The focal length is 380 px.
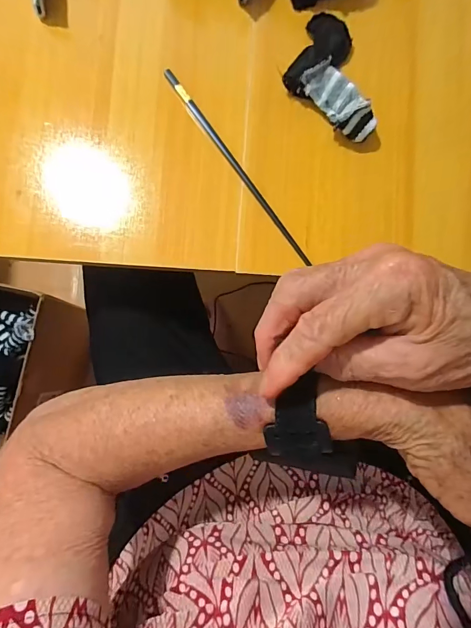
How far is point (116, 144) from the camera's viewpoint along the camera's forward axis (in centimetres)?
36.6

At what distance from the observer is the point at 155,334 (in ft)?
1.376

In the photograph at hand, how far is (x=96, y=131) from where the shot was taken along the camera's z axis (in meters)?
0.366

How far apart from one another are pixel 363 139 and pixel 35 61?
329 millimetres

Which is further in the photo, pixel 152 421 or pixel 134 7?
pixel 134 7

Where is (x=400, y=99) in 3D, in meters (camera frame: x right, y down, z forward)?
(0.159, -0.206, 0.372)

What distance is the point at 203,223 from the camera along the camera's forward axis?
0.355 meters

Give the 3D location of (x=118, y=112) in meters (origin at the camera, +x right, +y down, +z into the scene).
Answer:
(-0.115, -0.196, 0.369)

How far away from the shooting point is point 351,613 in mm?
221

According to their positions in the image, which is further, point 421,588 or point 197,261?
point 197,261

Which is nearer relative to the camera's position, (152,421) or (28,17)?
(152,421)

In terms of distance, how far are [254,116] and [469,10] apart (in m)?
0.236

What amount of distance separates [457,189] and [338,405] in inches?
10.99

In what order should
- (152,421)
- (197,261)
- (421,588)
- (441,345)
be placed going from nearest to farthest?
(441,345), (152,421), (421,588), (197,261)

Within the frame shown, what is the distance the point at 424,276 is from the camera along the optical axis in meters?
0.158

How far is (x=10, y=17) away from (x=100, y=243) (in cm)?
25.5

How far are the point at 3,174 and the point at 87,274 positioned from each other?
130 millimetres

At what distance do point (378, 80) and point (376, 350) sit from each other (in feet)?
1.061

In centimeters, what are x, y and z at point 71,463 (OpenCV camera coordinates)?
(-9.4, 8.6, 21.1)

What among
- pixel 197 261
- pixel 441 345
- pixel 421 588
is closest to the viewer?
pixel 441 345

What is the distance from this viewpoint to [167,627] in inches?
8.00

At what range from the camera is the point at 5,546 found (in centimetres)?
18.3

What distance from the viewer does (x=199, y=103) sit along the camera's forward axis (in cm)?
36.5
